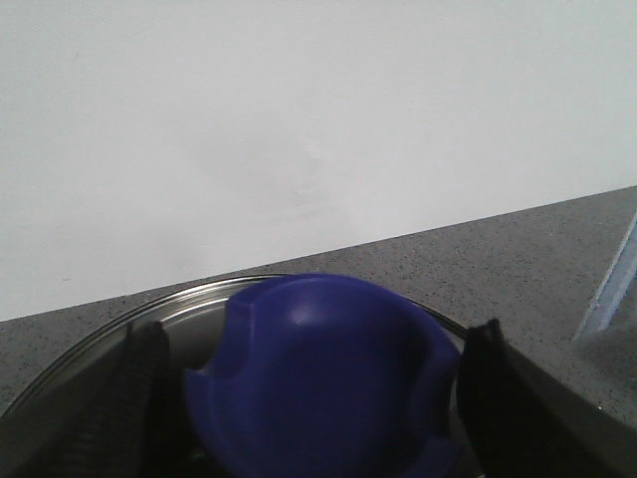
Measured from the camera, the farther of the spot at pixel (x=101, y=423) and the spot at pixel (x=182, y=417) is the spot at pixel (x=182, y=417).
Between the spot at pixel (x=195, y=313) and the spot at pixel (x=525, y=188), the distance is 0.45 m.
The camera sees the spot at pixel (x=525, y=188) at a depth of 0.54 m.
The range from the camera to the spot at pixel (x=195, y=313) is 0.18 m.
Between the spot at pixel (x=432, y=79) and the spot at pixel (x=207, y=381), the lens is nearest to the spot at pixel (x=207, y=381).
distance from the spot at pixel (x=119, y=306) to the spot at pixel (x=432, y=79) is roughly 0.31 m
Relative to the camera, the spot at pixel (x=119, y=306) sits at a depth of 0.38 m.
